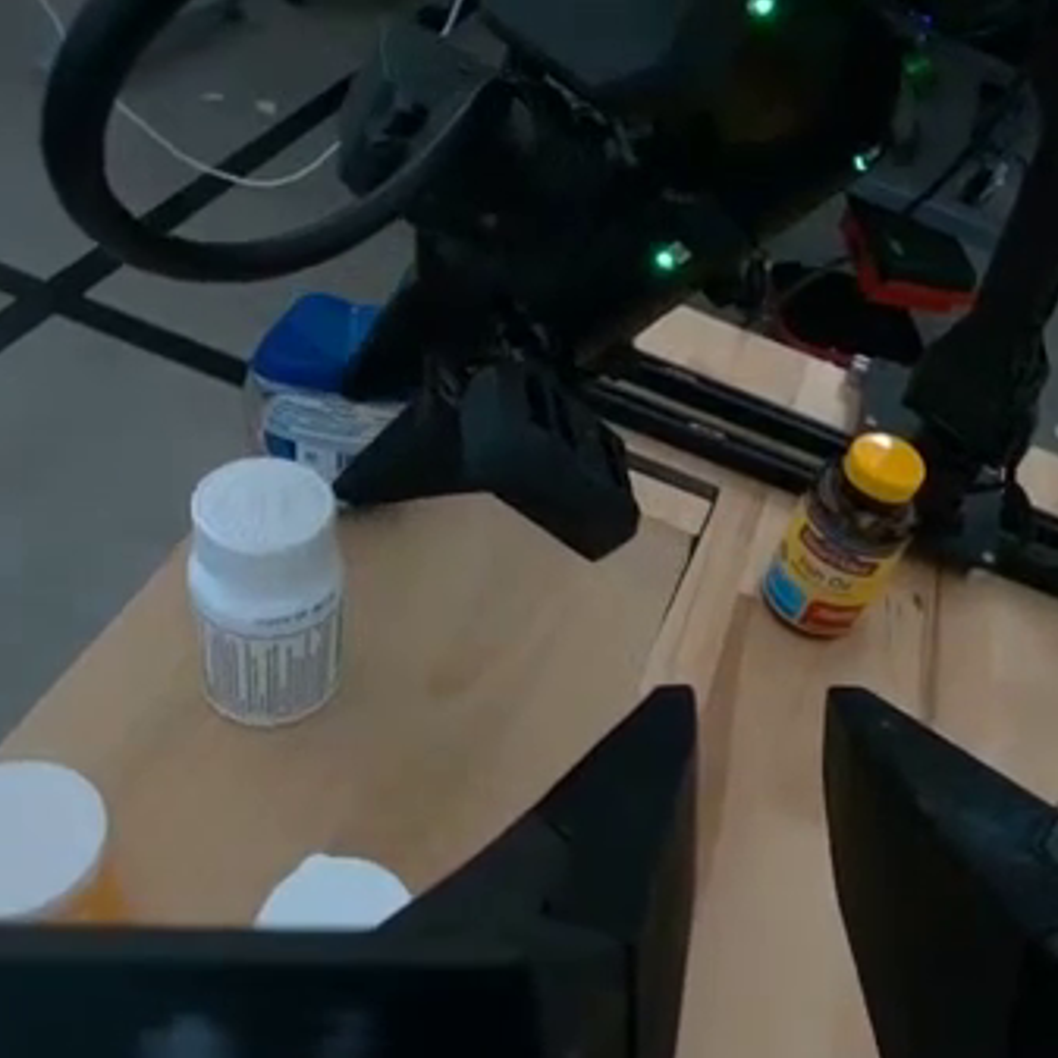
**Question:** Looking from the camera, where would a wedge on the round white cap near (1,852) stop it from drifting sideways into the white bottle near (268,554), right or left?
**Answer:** right

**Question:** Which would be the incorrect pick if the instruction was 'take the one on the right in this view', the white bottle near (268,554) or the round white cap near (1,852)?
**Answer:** the round white cap

